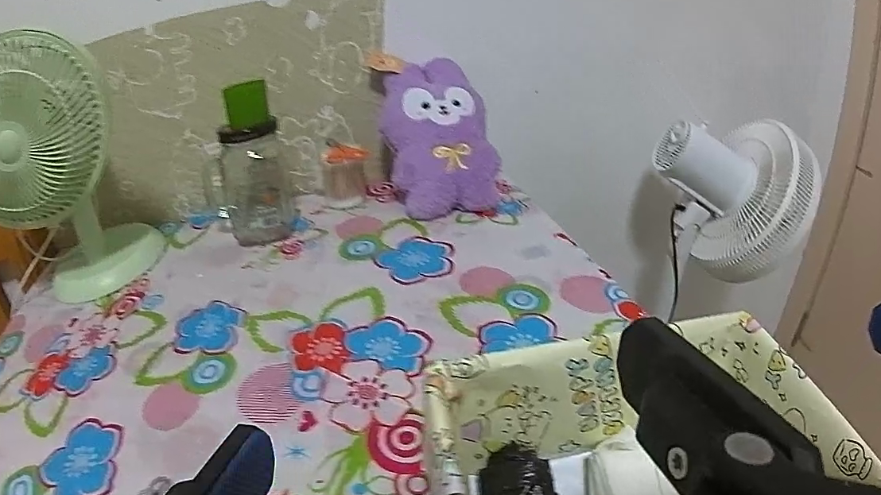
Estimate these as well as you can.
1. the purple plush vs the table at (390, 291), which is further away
the purple plush
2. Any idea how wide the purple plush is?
around 12.8 centimeters
